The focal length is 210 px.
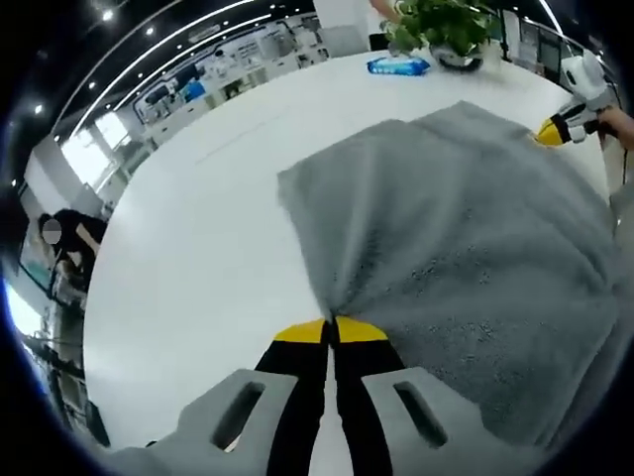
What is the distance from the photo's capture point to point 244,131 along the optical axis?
39.4 cm

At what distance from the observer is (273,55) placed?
2.278 metres

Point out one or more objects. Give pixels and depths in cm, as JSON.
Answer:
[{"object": "white table", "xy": [218, 249], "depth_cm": 20.1}, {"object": "packet", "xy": [398, 66], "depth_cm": 41.1}, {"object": "grey towel", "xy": [445, 249], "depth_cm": 12.4}]

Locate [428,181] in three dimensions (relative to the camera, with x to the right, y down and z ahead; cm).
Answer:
(8.4, -4.1, 15.3)

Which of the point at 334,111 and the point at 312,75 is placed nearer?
the point at 334,111

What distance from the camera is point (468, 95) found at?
29.3 cm

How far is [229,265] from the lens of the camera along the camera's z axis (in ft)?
0.607

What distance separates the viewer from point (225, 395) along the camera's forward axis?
0.046 meters

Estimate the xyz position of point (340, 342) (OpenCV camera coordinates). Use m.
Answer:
(0.007, 0.047, 0.081)

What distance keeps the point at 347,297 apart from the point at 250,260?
99mm

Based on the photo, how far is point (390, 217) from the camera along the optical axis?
0.484 ft

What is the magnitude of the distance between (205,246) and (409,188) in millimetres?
215

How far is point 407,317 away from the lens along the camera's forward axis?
0.369ft

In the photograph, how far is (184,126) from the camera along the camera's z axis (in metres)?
1.732

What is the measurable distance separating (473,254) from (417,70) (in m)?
0.539

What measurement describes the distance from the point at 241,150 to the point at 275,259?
255 mm

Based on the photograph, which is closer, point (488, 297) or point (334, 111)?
point (488, 297)

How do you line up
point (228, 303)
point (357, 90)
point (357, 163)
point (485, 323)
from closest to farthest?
point (485, 323), point (228, 303), point (357, 163), point (357, 90)
